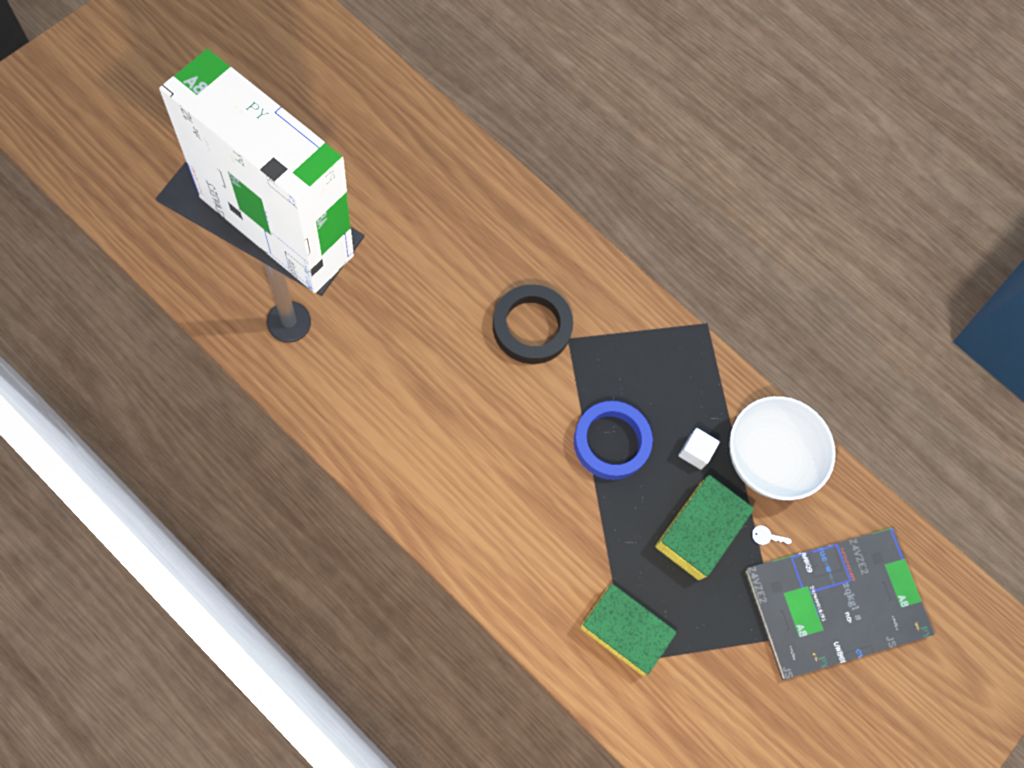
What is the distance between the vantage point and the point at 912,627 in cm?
136.4

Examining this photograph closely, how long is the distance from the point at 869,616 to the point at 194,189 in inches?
39.19

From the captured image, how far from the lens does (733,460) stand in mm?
1375

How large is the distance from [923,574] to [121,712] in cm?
149.6

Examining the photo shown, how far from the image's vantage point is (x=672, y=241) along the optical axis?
8.116ft

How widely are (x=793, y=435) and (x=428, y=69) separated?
1.533 meters

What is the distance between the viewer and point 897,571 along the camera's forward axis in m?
1.388

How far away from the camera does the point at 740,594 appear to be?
4.495ft

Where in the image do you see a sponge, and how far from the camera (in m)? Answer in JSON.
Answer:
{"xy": [704, 528], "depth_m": 1.354}

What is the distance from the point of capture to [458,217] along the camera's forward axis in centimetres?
151.6

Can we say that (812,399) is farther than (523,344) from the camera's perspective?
Yes

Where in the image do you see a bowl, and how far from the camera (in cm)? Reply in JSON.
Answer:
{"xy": [782, 448], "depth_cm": 144.0}

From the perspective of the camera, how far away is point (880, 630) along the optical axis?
1359 mm

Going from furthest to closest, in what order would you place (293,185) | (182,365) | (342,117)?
(182,365), (342,117), (293,185)

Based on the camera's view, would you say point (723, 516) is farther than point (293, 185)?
Yes

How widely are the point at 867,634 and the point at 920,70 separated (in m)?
1.875

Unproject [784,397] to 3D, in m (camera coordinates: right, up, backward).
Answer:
(0.369, -0.018, -1.408)

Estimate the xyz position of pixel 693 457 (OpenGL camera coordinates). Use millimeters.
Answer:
(245, -99, -1399)

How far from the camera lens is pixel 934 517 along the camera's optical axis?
230.6 cm
